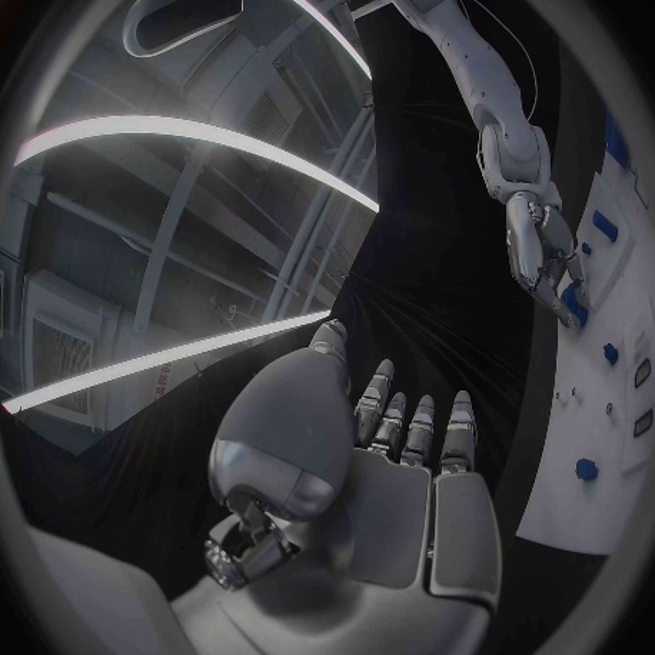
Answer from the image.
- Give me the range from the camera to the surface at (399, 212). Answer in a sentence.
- The picture puts the surface at (399, 212) at a depth of 1.38 meters.
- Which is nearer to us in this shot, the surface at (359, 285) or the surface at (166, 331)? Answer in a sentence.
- Between the surface at (359, 285) and the surface at (166, 331), the one more in the foreground is the surface at (359, 285).
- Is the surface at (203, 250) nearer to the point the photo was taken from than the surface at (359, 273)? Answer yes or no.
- No.
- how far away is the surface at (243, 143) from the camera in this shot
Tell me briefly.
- The depth of the surface at (243, 143) is 1.08 meters.
